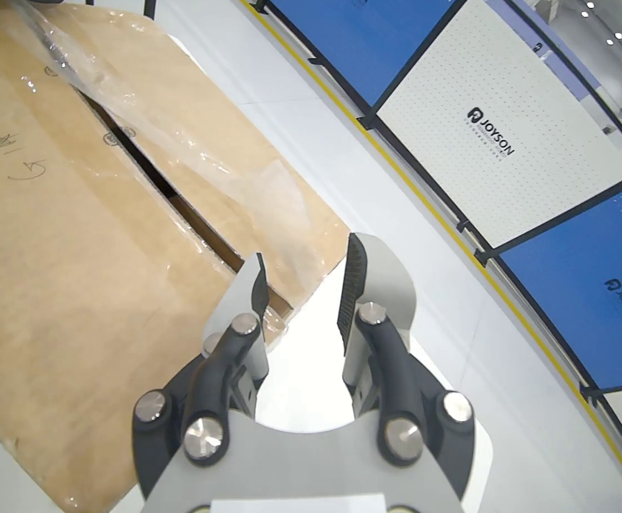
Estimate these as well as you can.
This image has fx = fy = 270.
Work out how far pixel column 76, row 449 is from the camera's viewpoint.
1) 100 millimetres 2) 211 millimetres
1
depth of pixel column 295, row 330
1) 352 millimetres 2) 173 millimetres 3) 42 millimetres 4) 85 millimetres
1
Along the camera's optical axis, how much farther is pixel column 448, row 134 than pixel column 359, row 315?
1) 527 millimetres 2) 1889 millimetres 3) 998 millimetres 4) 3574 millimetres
2
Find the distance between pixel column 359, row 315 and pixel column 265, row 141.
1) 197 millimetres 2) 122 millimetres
1
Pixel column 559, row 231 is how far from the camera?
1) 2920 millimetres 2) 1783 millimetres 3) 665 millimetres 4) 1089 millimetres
2
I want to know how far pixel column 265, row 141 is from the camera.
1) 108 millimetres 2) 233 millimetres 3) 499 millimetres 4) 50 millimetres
2
